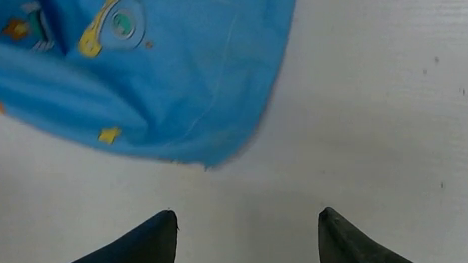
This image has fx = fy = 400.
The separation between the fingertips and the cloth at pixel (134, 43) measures 0.121 m.
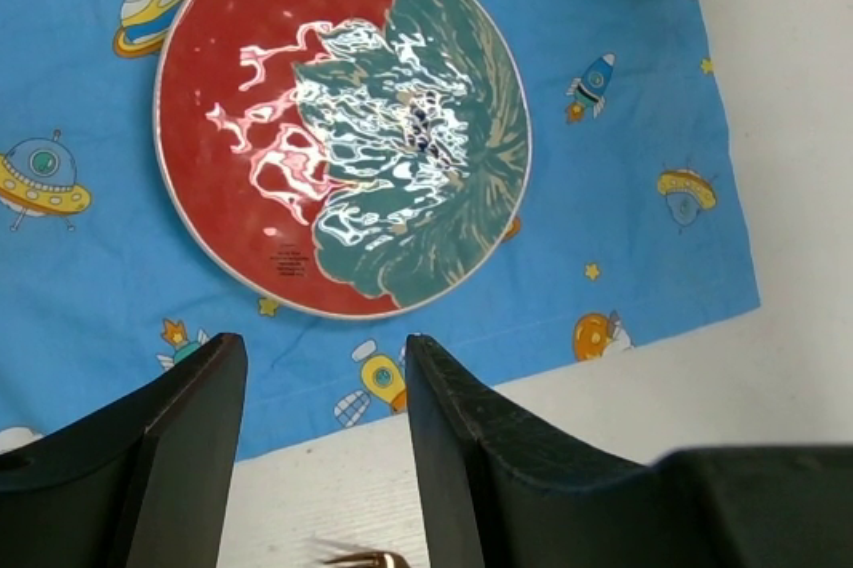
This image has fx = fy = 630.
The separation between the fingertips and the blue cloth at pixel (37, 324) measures 0.223 m.
